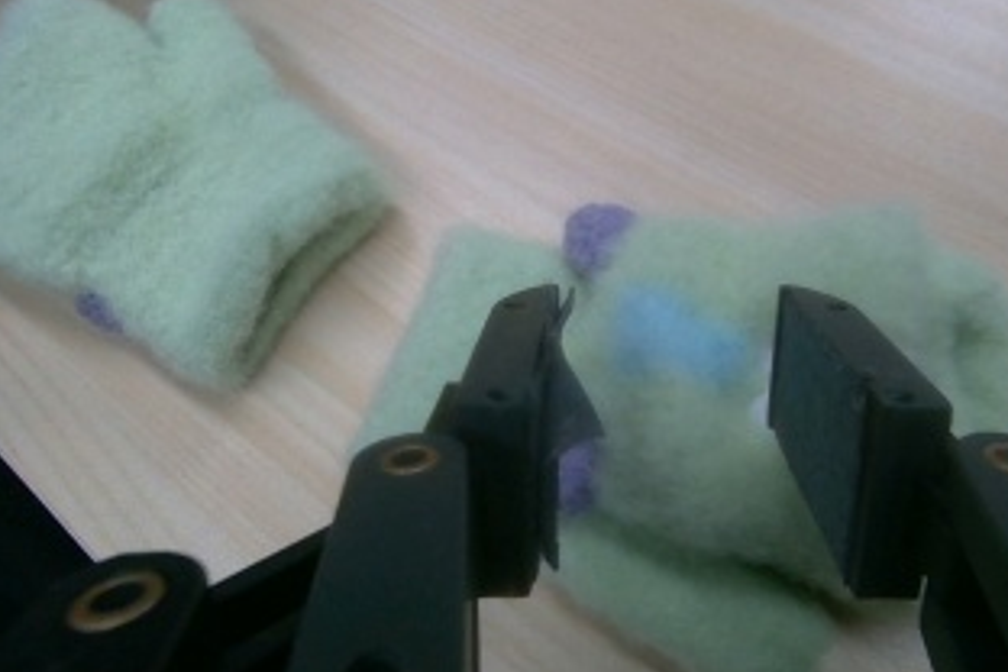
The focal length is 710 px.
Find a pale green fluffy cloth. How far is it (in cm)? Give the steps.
Pixel: (134, 176)
Edge pixels: (47, 285), (247, 36)
Size in pixels = sqrt((247 - 47)^2 + (285 - 36)^2) = 319 px
Actual size: about 7.4 cm
Depth = focal length * actual size / size in pixels = 710 * 7.4 / 319 = 16.5 cm
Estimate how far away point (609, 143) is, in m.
0.168
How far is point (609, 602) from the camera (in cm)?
11.9
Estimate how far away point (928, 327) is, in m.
0.119
